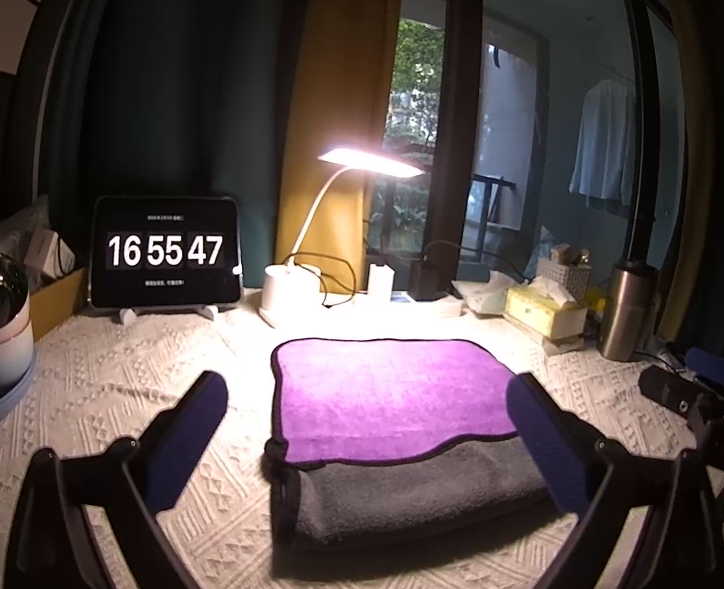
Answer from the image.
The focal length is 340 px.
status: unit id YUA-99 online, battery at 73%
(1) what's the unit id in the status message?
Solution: YUA-99
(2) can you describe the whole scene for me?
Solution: a purple and grey cloth lies partly folded on a cream patterned covering, with open gripper jaws in front of it. behind it are a tablet showing a clock, a lit white lamp, a yellow tissue pack and a metal tumbler. curtains and a glass window are at the back, with a light shirt hanging beyond the glass.
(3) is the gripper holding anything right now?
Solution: no, its jaws are open and nothing is gripped between them.
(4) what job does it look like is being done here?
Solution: probably folding a towel
(5) Are the camera and the lit desk lamp near (x=290, y=288) less than 700 millimeters apart? (yes/no)
Solution: Yes
